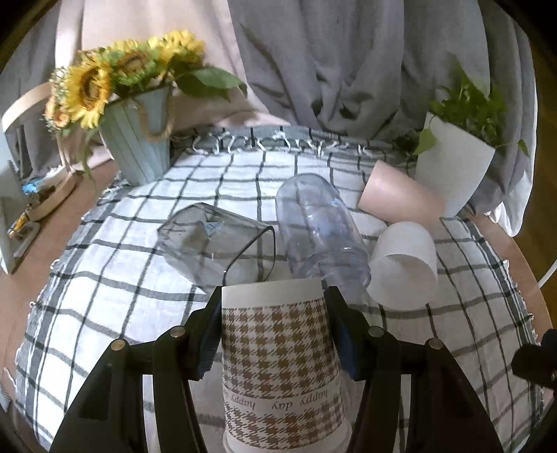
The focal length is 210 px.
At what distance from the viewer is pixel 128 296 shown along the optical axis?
6.74 inches

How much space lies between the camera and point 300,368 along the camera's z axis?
0.244 ft

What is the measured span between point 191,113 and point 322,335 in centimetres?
46.6

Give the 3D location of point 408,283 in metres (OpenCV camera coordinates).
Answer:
(0.113, 0.039, 0.154)

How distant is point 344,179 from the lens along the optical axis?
1.117ft

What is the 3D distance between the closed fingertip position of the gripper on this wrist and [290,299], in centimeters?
4.8

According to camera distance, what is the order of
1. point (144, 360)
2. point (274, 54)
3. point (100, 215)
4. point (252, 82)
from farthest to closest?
point (252, 82) > point (274, 54) > point (100, 215) > point (144, 360)

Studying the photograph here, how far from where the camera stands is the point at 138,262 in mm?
202

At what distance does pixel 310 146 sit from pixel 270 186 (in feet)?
0.507

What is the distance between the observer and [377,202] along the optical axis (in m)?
0.242

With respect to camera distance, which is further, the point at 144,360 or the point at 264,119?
the point at 264,119

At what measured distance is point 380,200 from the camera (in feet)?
0.783

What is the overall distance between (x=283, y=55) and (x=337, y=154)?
0.226 metres

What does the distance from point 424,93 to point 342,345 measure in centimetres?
50.5

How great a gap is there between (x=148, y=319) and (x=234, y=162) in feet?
1.003

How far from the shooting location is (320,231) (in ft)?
0.530

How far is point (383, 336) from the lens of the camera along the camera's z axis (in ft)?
0.229

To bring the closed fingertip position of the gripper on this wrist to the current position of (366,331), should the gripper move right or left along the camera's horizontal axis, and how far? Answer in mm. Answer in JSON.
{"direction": "right", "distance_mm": 37}

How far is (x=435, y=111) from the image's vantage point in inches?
8.30

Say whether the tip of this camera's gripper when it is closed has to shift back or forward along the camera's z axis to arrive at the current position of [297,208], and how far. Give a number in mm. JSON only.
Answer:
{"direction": "forward", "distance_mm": 55}

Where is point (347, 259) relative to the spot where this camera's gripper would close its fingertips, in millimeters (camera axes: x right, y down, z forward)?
(52, -19, 17)

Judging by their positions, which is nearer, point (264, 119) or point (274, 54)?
point (274, 54)

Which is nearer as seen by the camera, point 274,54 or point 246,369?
point 246,369

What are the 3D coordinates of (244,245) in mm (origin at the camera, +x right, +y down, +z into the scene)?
(-22, 6, 147)

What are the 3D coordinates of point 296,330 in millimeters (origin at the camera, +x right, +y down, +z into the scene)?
(8, 37, 79)

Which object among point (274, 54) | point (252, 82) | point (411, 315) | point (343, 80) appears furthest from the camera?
point (252, 82)

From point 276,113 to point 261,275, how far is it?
39.9 centimetres
